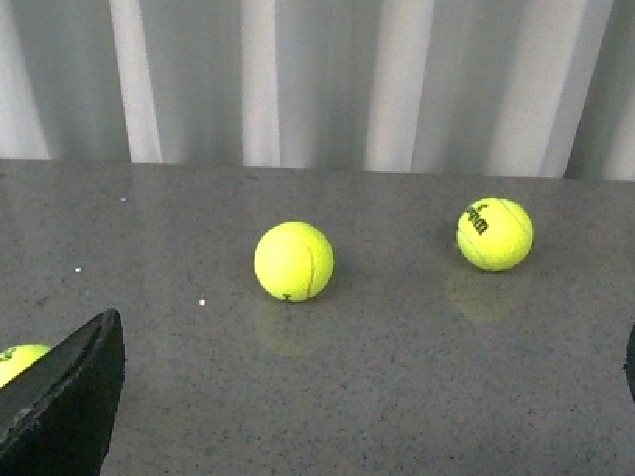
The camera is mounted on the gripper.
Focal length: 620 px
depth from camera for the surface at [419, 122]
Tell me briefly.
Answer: Roughly 706 millimeters.
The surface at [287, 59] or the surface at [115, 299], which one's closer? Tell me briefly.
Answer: The surface at [115, 299], by the look of it.
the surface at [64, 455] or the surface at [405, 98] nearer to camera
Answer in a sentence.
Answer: The surface at [64, 455] is nearer the lens.
